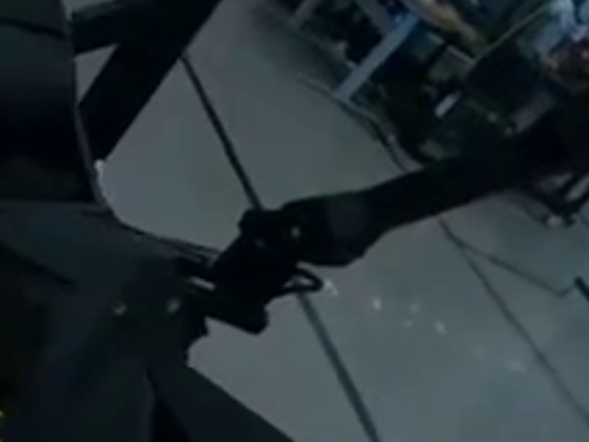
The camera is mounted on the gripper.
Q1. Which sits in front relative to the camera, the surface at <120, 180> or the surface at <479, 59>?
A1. The surface at <120, 180>.

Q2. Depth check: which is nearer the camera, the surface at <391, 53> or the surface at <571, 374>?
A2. The surface at <571, 374>.

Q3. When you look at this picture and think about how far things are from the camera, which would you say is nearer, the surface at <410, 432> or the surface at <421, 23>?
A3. The surface at <410, 432>.

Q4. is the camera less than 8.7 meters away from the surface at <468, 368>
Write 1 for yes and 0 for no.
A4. 1

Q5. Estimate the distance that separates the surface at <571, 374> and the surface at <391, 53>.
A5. 2.04 meters.

